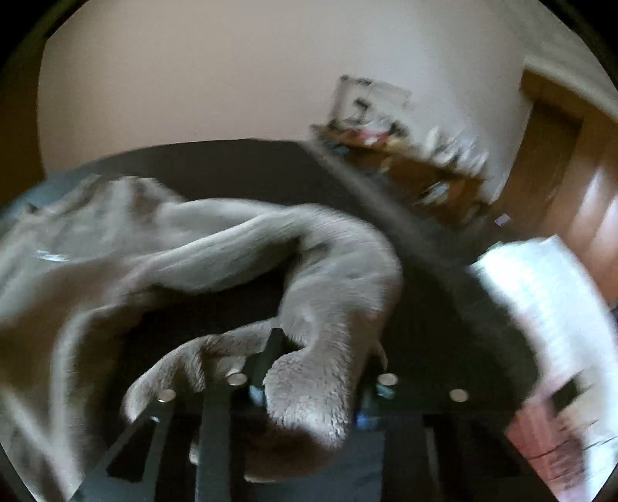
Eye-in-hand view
Estimate the extra distance from the camera to the spot at pixel <487, 197> compared with the spot at pixel <438, 214>. No need to be exact.
Answer: around 0.78m
Report the depth value at the spot at pixel <422, 274>. No need to be exact.
Answer: around 0.25m
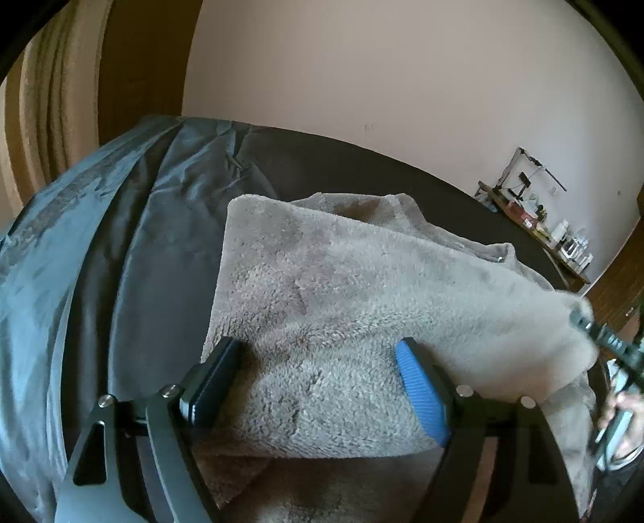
Estimate the extra distance from the camera to the spot at pixel <198, 139> compared with the spot at pixel <273, 321>. No need to be exact.
Answer: around 0.21m
Report the depth value at the spot at pixel <434, 124>. No need to be exact.
Answer: around 1.21m
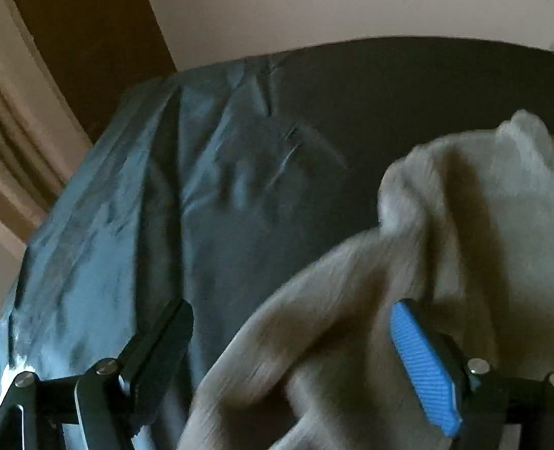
Report the depth value at the spot at pixel <417, 143>. No need to be exact.
Answer: around 0.22m
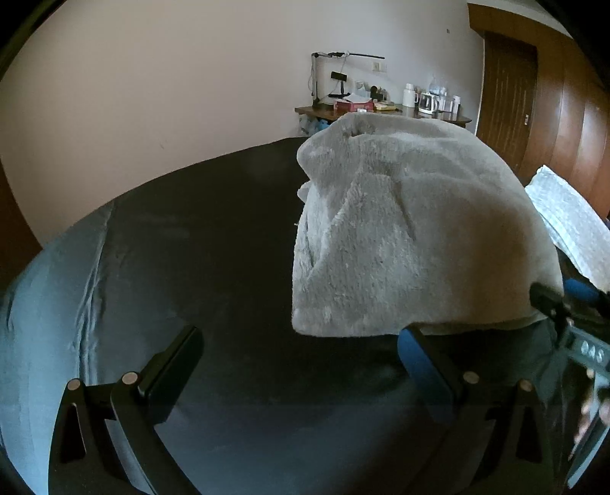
Report the depth value at the spot at pixel <196, 235>. No need to be exact.
Answer: around 0.28m
